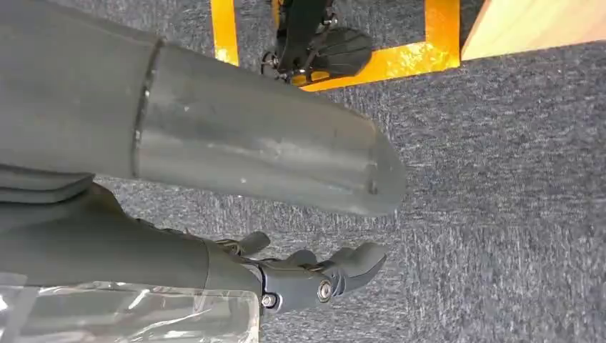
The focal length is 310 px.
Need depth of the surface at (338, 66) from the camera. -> 63.4 cm.
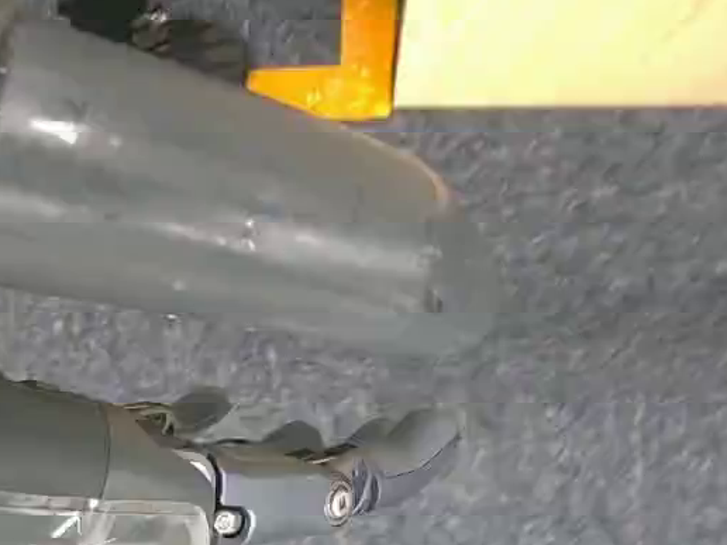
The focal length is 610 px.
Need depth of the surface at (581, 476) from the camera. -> 71.6 cm.
